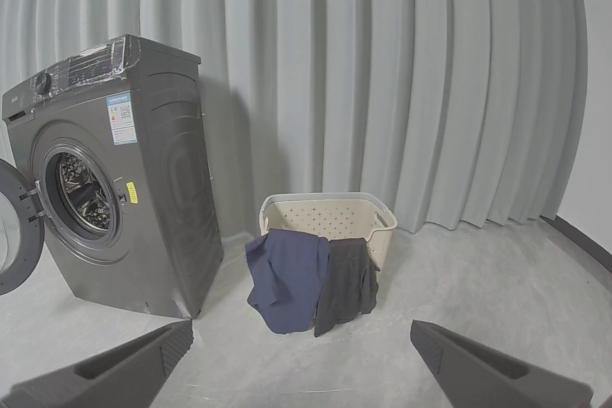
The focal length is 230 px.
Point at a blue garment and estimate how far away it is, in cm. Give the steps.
Position in the image: (287, 262)
Edge pixels: (252, 278), (322, 286)
Size in pixels = √((322 - 252)² + (286 - 278)²) = 70 px
Actual size ≈ 18.1 cm
Distance from the camera = focal length · actual size / size in pixels = 230 · 18.1 / 70 = 59.5 cm
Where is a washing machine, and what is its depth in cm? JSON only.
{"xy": [107, 183], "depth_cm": 49.9}
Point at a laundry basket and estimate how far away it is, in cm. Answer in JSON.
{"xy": [332, 216], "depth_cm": 83.7}
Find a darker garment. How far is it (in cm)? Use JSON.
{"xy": [350, 286], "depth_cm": 61.4}
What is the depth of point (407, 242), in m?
1.130
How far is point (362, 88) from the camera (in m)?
0.898
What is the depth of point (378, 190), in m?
1.077
